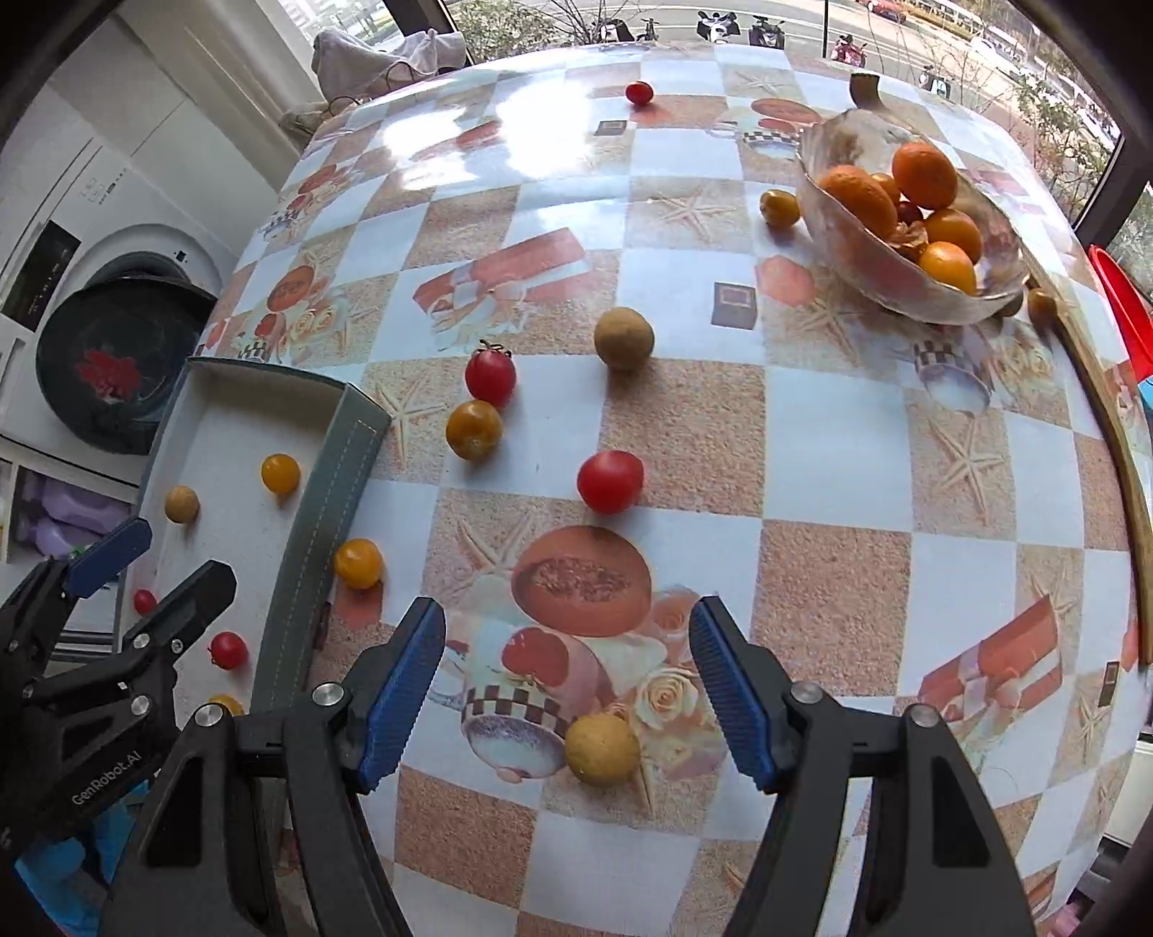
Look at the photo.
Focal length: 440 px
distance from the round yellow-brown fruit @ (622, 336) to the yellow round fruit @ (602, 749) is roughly 14.6 centimetres
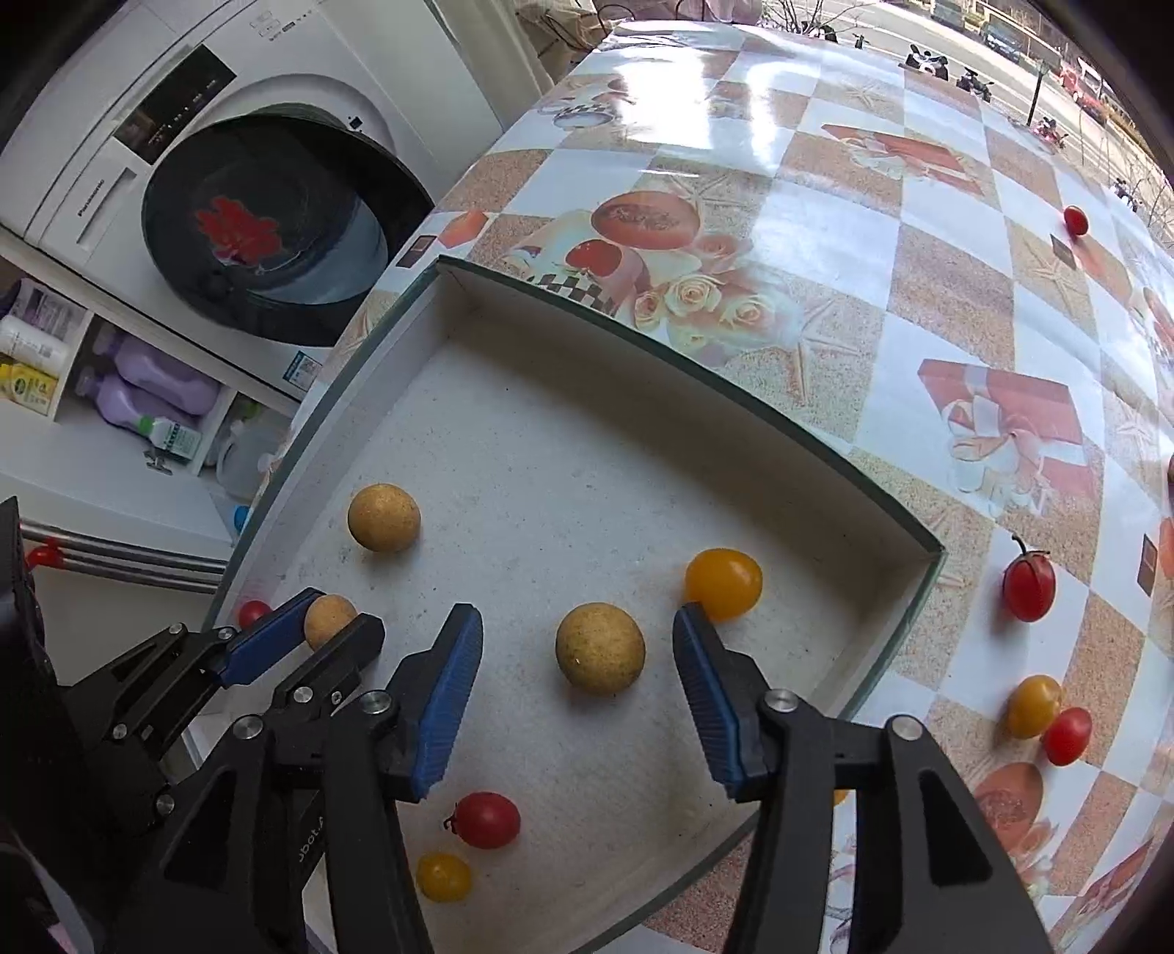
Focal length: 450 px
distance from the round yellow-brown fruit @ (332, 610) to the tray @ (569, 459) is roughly 10.7 centimetres
